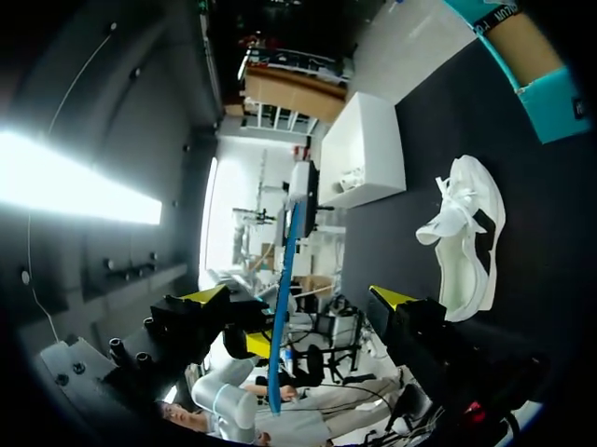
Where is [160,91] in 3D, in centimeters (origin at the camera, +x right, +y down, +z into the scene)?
(-251.6, -232.1, 236.5)

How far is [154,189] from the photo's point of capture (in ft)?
10.26

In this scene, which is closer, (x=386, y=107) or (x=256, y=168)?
(x=386, y=107)

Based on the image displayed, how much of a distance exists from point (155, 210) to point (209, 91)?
10.804 ft

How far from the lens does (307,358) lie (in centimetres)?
198.8

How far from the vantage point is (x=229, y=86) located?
400.0 cm

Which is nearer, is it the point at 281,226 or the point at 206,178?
the point at 281,226

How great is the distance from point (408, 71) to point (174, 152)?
458.5 cm

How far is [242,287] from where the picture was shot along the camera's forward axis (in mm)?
362

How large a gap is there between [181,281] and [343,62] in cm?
590.3

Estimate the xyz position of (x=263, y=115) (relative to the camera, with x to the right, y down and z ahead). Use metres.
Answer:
(-0.952, -2.793, 4.724)

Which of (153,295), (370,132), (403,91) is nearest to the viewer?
(370,132)

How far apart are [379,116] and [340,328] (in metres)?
1.92

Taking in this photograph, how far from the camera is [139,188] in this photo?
258.9cm

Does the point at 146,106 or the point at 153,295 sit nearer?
the point at 146,106

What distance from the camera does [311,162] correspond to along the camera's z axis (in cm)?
174.4

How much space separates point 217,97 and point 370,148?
16.028 ft

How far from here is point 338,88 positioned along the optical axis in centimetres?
276.9

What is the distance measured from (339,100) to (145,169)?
3625mm

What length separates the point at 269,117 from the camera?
188.23 inches

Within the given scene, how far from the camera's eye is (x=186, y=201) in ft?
14.53

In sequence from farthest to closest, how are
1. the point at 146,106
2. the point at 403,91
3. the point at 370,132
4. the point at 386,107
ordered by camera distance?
the point at 146,106 → the point at 403,91 → the point at 386,107 → the point at 370,132

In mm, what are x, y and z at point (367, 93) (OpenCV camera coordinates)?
(909, -1677, 2141)
